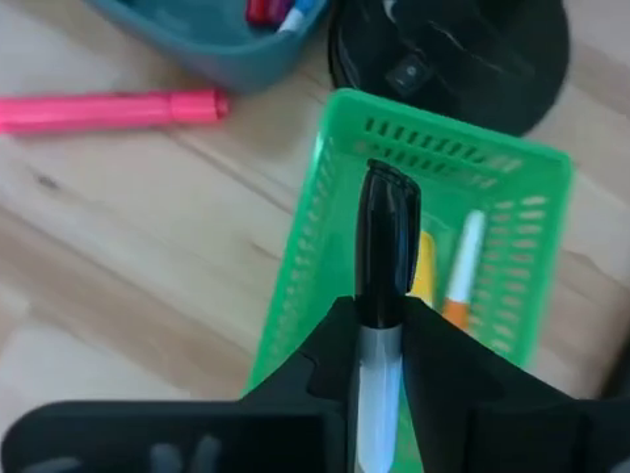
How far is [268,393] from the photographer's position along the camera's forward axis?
61 mm

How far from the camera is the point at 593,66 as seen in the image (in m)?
0.236

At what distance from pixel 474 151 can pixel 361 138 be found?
0.054 m

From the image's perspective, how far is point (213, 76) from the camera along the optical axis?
0.687ft

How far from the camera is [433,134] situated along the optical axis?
189mm

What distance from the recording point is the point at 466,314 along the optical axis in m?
0.221

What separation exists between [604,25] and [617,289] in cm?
15.3

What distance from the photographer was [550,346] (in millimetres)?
229

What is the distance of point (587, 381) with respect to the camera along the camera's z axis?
0.749 feet

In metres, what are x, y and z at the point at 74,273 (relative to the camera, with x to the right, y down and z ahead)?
(-0.127, 0.020, 0.232)

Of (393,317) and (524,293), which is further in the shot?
(524,293)

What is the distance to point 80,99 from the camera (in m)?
0.223

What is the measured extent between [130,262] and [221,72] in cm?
11.0

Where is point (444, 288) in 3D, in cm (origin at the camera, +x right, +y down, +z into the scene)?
(7.1, 2.8, 23.0)

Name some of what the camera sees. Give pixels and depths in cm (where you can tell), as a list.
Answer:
- black cap (379, 243): 9.2 cm
- green bin (310, 263)

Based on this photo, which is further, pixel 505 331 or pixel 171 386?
pixel 171 386

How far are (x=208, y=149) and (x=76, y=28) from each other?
9.8 centimetres

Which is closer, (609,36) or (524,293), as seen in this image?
(524,293)
